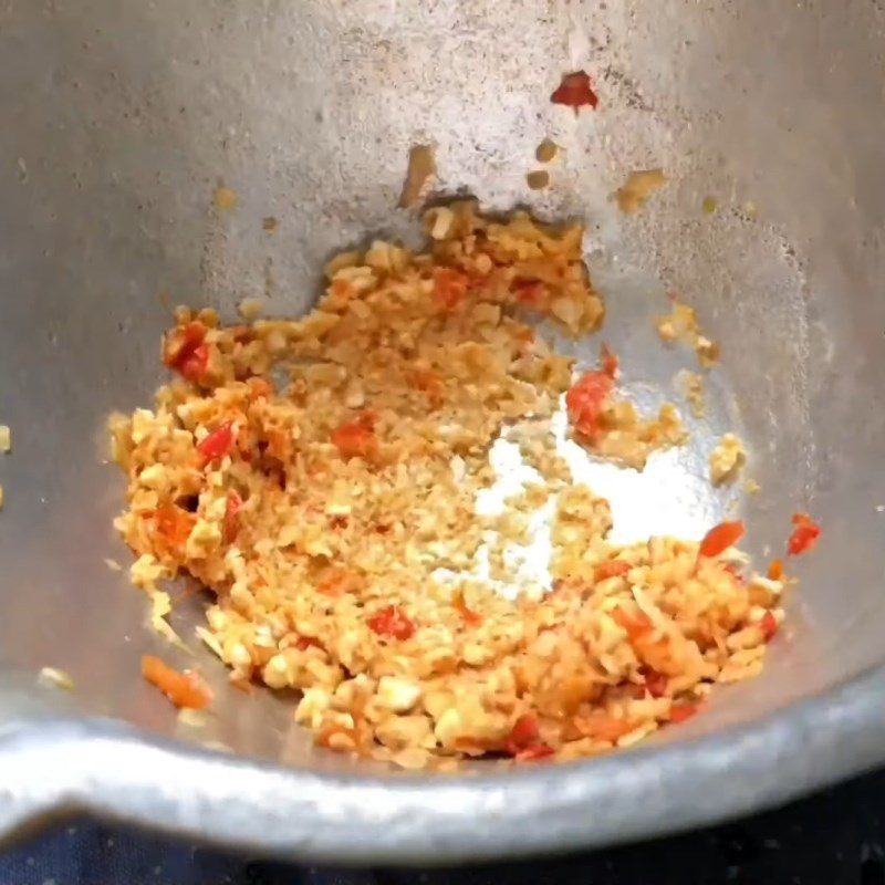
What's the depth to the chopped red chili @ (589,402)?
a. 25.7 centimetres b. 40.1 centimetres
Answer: a
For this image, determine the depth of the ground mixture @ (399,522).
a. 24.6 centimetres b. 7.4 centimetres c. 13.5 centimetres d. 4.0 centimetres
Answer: a
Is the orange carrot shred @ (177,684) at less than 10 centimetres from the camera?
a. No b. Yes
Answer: a
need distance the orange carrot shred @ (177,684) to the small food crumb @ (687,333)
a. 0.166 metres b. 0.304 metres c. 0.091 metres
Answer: c
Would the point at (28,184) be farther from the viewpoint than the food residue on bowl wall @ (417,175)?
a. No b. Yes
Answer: a
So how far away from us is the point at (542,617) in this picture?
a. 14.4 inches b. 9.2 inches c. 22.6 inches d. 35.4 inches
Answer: b
